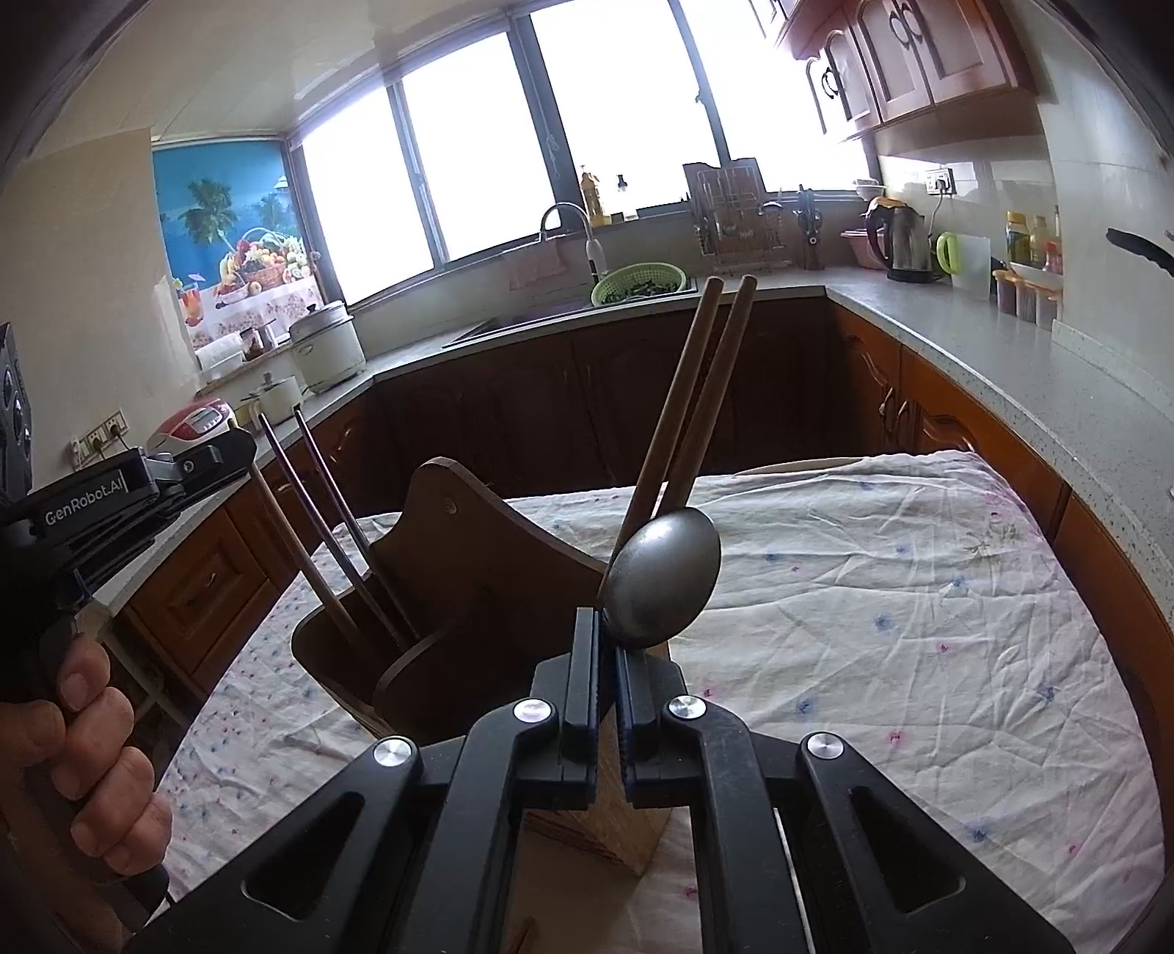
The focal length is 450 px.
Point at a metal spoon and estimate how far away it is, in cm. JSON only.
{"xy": [658, 588], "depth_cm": 9.9}
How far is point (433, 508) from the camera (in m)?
0.157
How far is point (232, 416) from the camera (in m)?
0.974
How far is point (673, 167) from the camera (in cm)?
143.5
